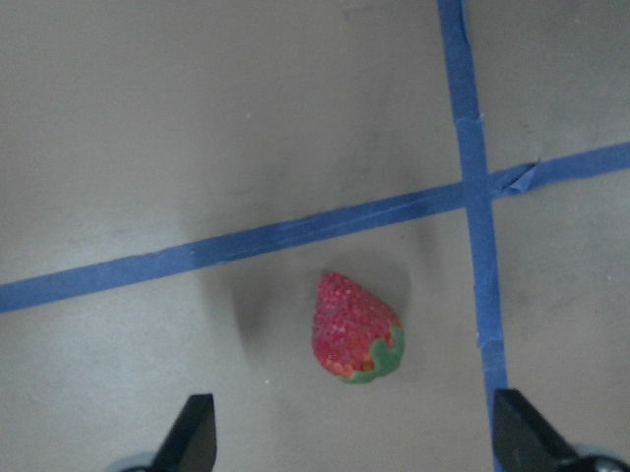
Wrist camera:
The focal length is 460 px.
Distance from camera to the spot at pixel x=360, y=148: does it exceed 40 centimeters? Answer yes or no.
no
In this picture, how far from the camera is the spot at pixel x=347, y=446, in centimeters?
18.9 centimeters
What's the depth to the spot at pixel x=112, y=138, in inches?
5.9 inches
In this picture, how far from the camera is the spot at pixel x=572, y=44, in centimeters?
16.3 centimeters
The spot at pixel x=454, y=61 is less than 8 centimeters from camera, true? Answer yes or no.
no
